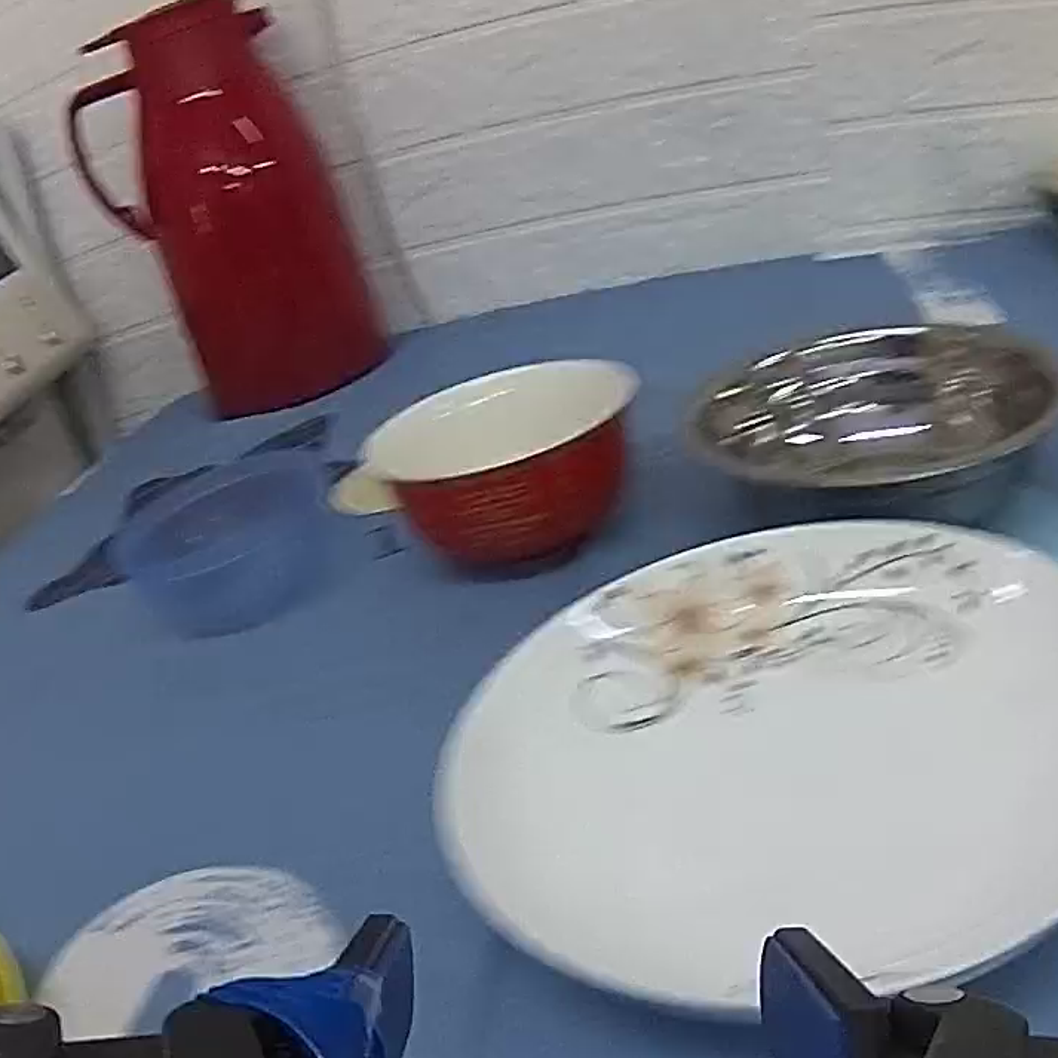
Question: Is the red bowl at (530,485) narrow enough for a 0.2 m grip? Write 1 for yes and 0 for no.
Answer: 1

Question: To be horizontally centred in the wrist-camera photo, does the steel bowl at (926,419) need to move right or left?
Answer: left

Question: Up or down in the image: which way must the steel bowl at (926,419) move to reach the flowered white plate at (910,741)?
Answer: down

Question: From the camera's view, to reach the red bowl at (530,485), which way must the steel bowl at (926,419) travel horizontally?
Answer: left

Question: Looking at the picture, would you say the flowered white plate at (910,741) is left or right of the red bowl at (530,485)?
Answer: right

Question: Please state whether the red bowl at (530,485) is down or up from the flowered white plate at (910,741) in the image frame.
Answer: up

